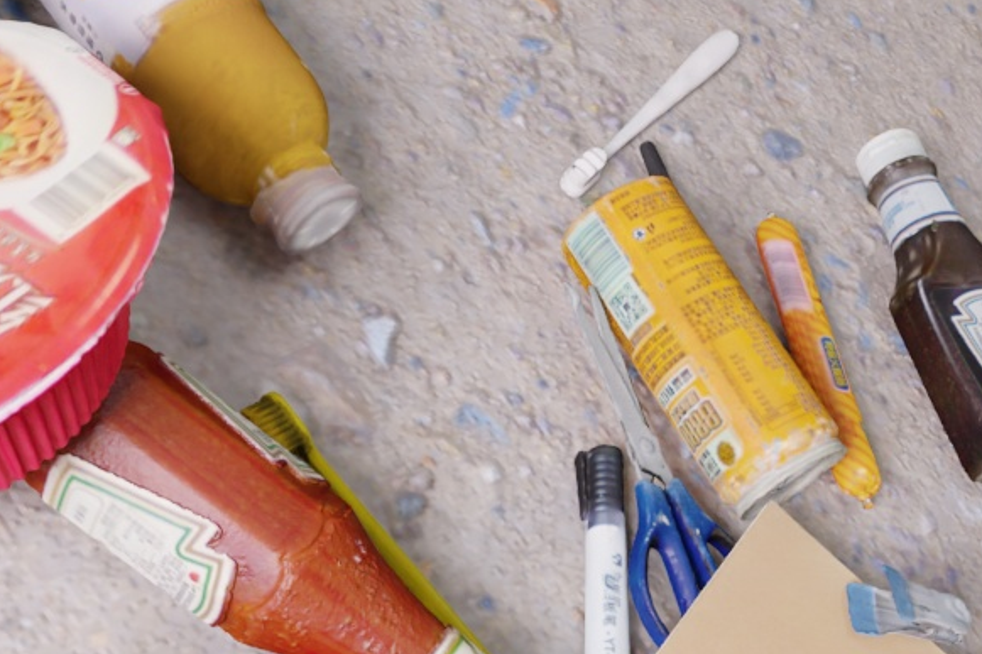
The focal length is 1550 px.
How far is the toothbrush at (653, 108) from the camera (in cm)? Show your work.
Opposite edges: (562, 192), (737, 33)
Actual size parallel to the image plane: about 11.7 cm
Size in pixels = sqrt((737 - 562)^2 + (192 - 33)^2) = 236 px
Distance from the camera = focal length * actual size / size in pixels = 1550 * 11.7 / 236 = 76.8 cm
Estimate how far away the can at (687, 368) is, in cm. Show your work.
Opposite edges: (602, 194), (799, 489)
Actual size parallel to the image plane: about 15.2 cm
Size in pixels = sqrt((799 - 602)^2 + (489 - 194)^2) = 355 px
Distance from the camera = focal length * actual size / size in pixels = 1550 * 15.2 / 355 = 66.4 cm
